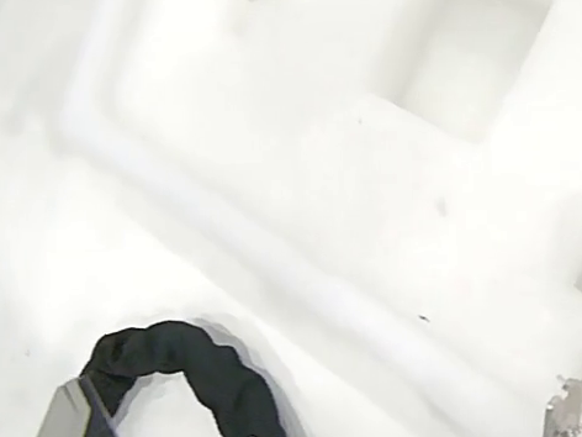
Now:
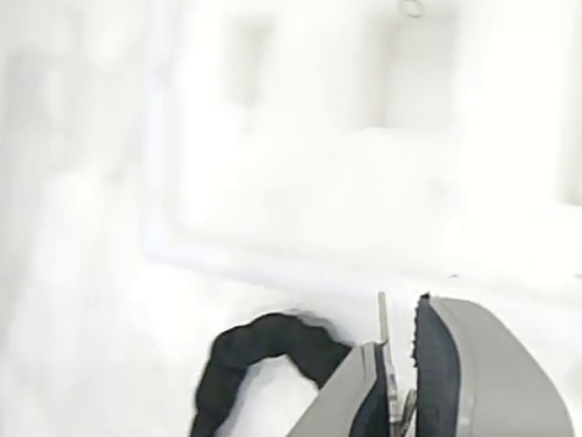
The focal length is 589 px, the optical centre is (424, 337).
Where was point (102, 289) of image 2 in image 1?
out of view
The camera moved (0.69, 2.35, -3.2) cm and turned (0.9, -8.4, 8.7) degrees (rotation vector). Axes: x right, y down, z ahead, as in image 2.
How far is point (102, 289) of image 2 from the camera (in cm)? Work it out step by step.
In image 1: out of view, so can't triangulate
Estimated depth ≈ 43.2 cm
